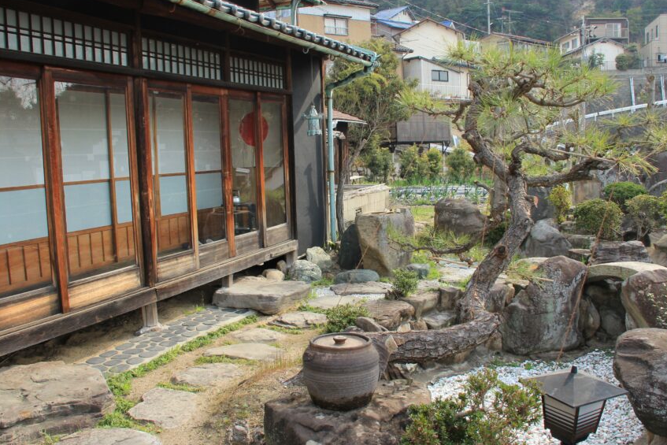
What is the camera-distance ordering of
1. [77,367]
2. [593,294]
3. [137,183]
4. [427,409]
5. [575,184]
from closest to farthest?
[427,409] → [77,367] → [137,183] → [593,294] → [575,184]

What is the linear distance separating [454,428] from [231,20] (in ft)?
16.3

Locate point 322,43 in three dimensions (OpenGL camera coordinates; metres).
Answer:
(-0.16, 2.65, -8.82)

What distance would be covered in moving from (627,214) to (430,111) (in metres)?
8.63

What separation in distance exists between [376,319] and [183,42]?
419cm

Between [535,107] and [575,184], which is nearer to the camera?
[535,107]

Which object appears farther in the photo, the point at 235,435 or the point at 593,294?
the point at 593,294

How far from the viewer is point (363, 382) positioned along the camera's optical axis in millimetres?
4214

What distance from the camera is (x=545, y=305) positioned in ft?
26.5

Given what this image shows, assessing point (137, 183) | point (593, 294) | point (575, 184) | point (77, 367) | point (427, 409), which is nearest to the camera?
point (427, 409)

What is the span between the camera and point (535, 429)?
19.5 feet

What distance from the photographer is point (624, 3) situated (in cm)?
7010

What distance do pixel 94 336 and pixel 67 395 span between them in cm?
206

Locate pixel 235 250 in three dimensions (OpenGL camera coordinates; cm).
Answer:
(-142, -41, -862)

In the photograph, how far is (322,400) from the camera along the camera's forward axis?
13.9 ft

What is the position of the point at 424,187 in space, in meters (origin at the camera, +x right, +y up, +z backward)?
(3.60, 1.40, -23.43)

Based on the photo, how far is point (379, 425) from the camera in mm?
4133

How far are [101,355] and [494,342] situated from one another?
5.01 meters

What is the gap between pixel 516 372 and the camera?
7.55m

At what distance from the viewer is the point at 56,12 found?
5802mm

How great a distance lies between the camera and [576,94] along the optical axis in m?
6.53

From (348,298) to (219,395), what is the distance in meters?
3.27

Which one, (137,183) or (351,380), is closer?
(351,380)
